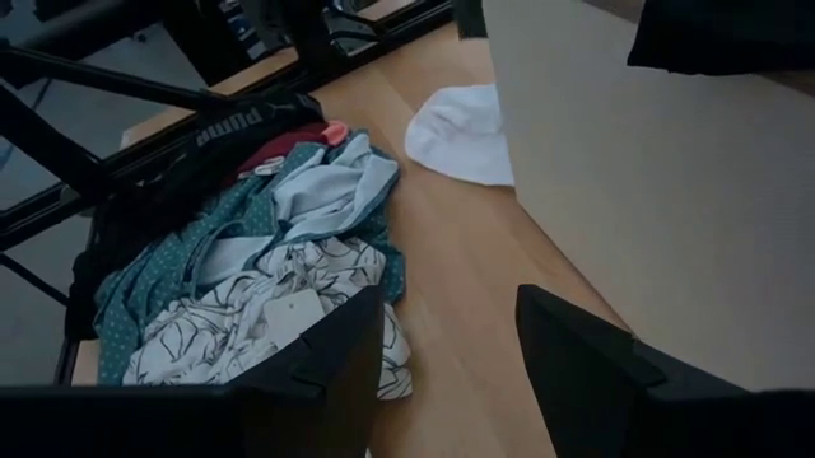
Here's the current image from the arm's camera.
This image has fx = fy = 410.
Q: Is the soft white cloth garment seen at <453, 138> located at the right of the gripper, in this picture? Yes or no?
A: Yes.
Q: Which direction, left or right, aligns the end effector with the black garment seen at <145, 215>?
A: Left.
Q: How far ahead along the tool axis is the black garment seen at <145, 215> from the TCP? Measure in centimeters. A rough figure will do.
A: Approximately 28 centimetres.
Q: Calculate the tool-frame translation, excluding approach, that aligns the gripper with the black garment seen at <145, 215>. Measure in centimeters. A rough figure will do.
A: Left: 27 centimetres and down: 7 centimetres.
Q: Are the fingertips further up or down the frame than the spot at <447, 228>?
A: Down.
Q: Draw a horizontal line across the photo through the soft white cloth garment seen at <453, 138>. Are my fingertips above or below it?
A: Below.
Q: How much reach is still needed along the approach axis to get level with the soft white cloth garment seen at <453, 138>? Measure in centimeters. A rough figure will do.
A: Approximately 33 centimetres.
